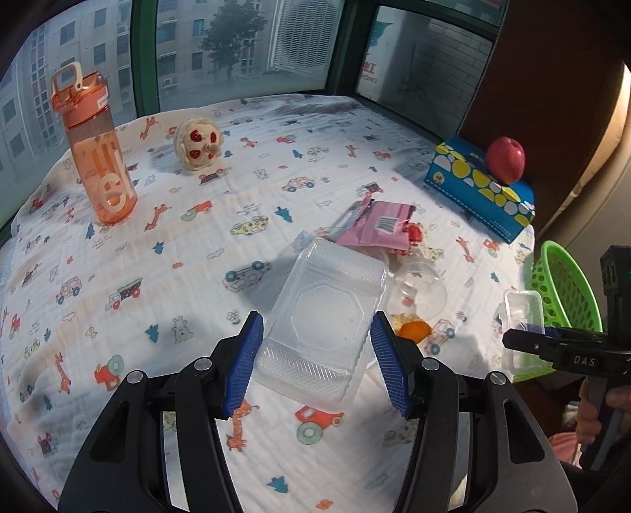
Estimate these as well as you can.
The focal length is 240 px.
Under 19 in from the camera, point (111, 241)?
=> yes
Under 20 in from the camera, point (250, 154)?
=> yes
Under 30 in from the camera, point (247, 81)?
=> yes
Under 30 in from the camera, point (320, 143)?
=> yes
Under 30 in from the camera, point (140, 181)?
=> yes
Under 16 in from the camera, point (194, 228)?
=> yes
